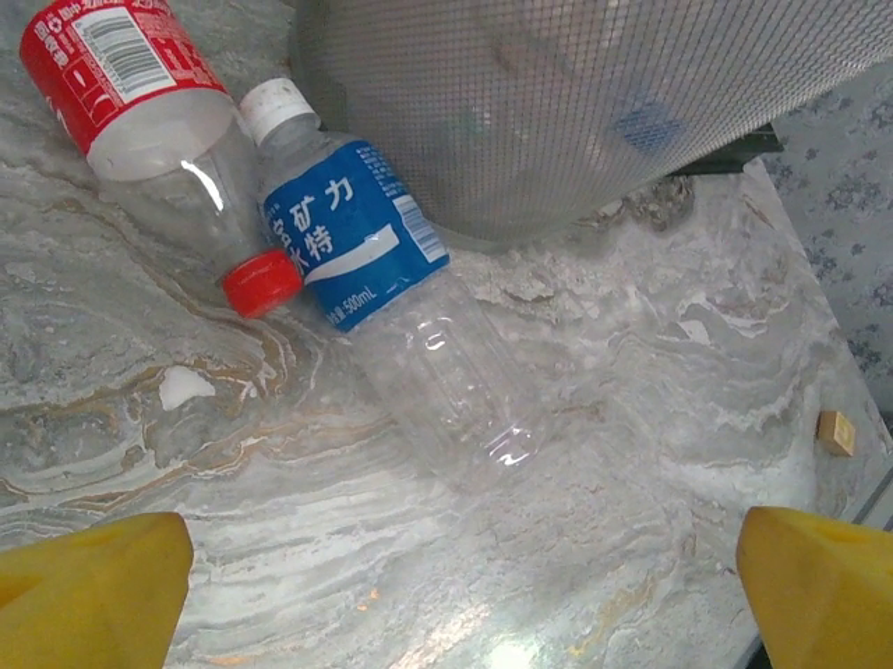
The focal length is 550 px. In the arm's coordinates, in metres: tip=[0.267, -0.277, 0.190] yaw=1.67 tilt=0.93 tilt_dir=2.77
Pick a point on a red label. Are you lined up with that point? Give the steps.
Red label: pixel (98, 56)
Going straight down, the gripper lands at: (254, 536)
Error right in the picture ≈ -0.087 m
Error up in the picture ≈ 0.165 m
Picture right, in the arm's axes = (cos(yaw), sin(yaw)) = (cos(1.67), sin(1.67)) = (-0.099, 0.995)
Picture up, in the arm's axes = (-sin(yaw), cos(yaw)) = (-0.995, -0.099)
Move = error right × picture right + error up × picture up = -0.087 × (-0.099, 0.995) + 0.165 × (-0.995, -0.099) = (-0.156, -0.103) m
Goal = tip + move = (0.267, -0.277) + (-0.156, -0.103) = (0.111, -0.380) m
Length of the move = √((-0.156)² + (-0.103)²) = 0.187 m
Lined up (within 0.02 m)? 0.187 ≥ 0.02, so no
